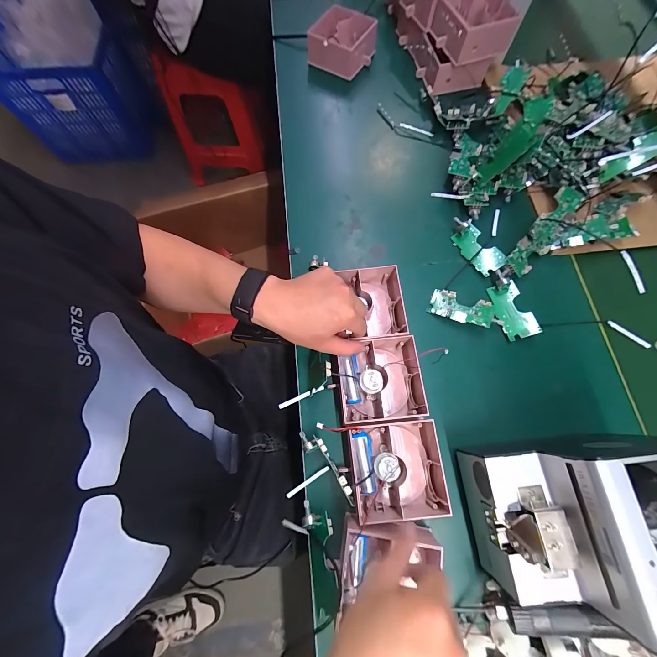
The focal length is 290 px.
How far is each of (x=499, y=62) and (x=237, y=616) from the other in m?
1.54

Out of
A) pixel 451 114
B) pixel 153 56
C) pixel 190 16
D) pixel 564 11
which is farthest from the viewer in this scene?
pixel 153 56

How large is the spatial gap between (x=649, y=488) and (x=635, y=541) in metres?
0.09

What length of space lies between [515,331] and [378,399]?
8.41 inches

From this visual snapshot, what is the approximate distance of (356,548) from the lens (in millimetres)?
313

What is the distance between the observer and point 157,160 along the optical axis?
141.0cm

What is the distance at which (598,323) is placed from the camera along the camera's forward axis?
0.41 metres

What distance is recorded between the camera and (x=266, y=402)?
532 mm

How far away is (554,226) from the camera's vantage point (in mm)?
431

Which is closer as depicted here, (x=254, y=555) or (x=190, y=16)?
(x=254, y=555)

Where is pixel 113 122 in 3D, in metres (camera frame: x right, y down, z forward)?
(-0.931, -0.891, 1.243)

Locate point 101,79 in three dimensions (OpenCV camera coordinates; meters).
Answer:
(-0.916, -1.006, 1.160)

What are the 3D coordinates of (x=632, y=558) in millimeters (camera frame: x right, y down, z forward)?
(224, 170, 212)

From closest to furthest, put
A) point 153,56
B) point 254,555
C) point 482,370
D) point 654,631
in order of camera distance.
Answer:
1. point 654,631
2. point 482,370
3. point 254,555
4. point 153,56

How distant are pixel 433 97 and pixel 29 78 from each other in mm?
1547

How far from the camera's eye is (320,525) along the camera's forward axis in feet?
1.09

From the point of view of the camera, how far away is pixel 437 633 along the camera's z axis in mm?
184

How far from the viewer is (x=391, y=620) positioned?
19.7 cm

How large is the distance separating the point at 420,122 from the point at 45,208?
1.885 ft

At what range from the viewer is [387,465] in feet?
1.09

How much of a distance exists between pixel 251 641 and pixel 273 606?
117 mm

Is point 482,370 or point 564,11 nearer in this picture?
point 482,370

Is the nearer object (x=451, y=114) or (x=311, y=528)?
(x=311, y=528)
